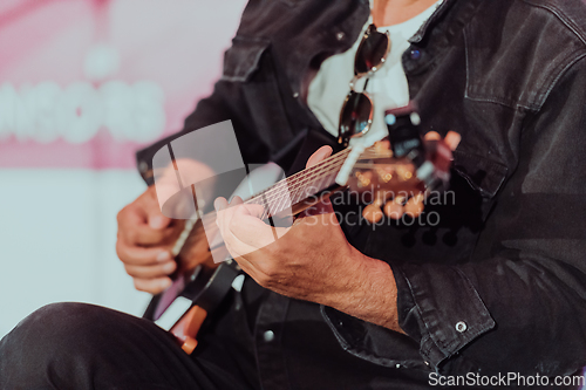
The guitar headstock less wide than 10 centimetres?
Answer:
yes
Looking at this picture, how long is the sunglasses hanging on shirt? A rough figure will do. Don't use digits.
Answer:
fourteen centimetres
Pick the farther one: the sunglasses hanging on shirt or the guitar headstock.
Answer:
the sunglasses hanging on shirt
